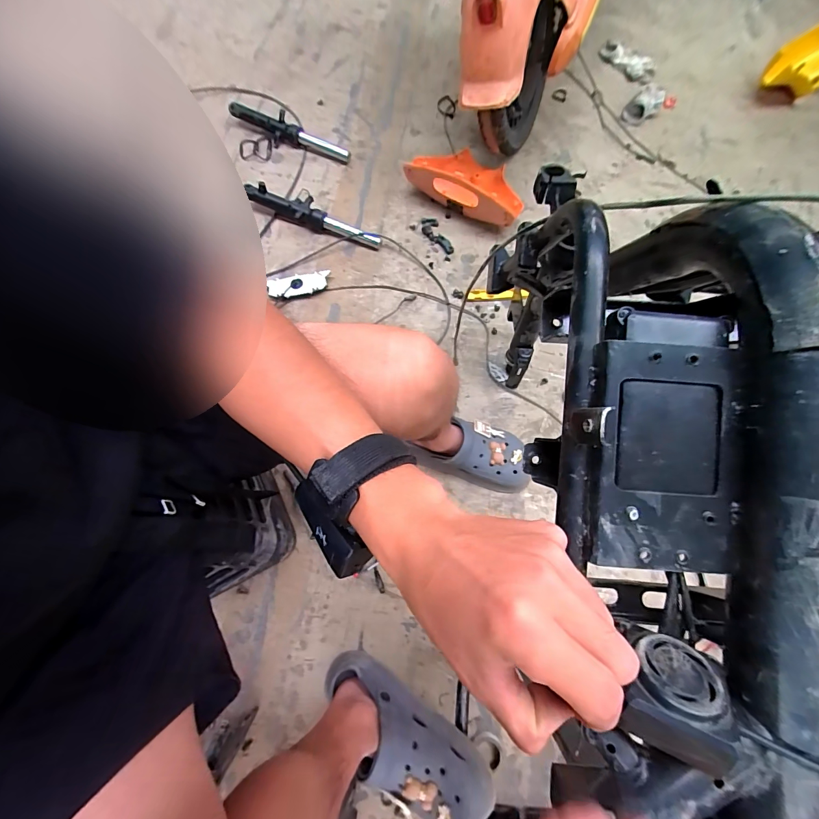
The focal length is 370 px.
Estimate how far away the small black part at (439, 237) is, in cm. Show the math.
Endpoints: (424, 218), (447, 256)
Physical size ~ 10.4 cm
Apparent size = sqrt((447 - 424)**2 + (256 - 218)**2) = 44 px
Distance from the camera = focal length * physical size / apparent size = 370 * 10.4 / 44 = 87.5 cm
